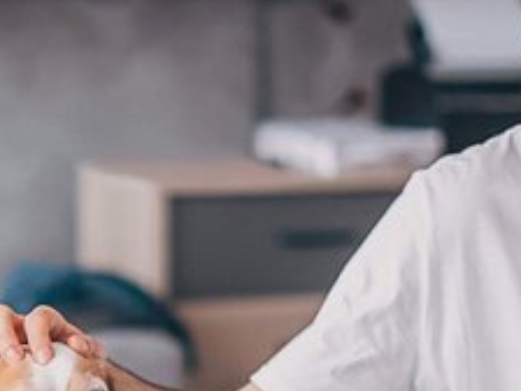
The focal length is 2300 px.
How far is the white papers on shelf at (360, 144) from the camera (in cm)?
454.7
